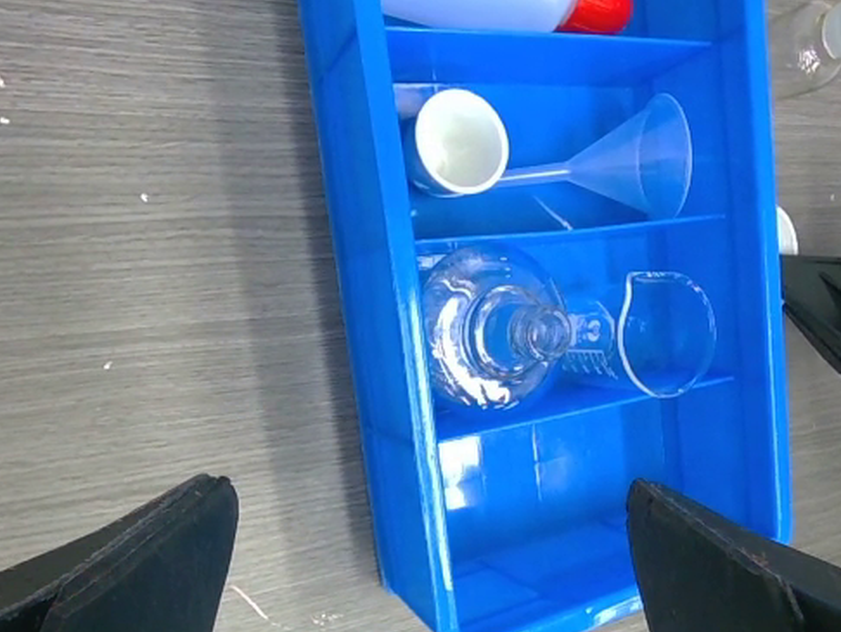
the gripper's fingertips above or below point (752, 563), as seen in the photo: above
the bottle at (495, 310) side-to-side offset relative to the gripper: right 2.6 cm
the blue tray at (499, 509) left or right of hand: right
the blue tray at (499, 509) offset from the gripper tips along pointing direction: 11.0 cm
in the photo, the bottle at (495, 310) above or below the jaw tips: above
